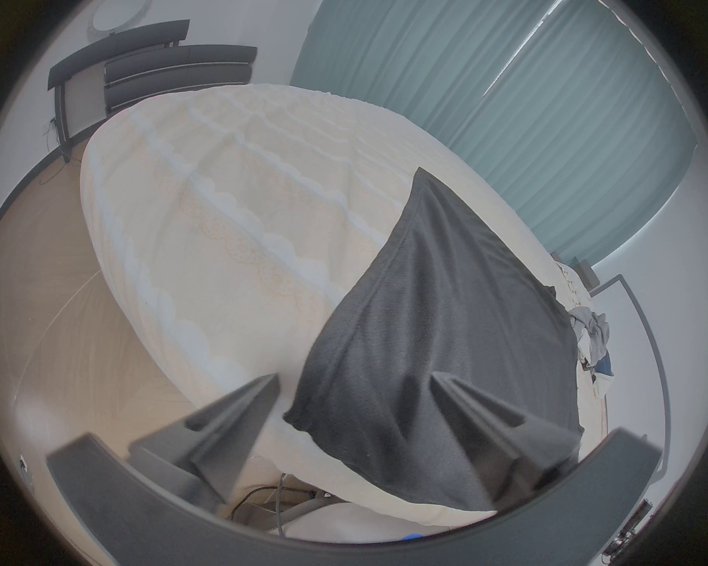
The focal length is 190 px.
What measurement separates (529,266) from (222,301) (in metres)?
0.617

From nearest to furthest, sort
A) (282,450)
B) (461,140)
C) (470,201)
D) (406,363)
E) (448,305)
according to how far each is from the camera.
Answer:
(282,450), (406,363), (448,305), (470,201), (461,140)

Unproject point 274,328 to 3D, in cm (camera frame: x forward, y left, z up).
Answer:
(9.6, 4.1, -2.4)

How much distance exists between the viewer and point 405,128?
2.023 ft

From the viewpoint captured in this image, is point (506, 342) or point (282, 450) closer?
point (282, 450)

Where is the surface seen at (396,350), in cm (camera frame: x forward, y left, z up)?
(11.0, -2.7, -4.0)

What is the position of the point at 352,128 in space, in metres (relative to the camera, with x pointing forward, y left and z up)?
(0.323, 0.000, 0.315)

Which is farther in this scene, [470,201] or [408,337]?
[470,201]

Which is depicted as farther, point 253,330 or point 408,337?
point 408,337

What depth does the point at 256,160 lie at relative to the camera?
0.151m

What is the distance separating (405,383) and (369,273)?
76 mm

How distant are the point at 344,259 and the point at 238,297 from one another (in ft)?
0.242

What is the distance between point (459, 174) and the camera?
0.547 metres

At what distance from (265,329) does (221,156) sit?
0.549ft

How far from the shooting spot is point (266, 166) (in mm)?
153

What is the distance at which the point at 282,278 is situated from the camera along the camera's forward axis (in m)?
0.111

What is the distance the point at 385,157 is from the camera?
29.3 cm

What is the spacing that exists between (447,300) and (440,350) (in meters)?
0.046

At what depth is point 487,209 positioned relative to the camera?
0.460 meters

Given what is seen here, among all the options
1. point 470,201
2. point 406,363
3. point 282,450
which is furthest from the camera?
point 470,201

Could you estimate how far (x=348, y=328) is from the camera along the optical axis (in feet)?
0.342

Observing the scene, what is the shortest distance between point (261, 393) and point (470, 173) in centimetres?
107.8

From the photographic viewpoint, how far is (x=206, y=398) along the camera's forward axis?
0.076 m
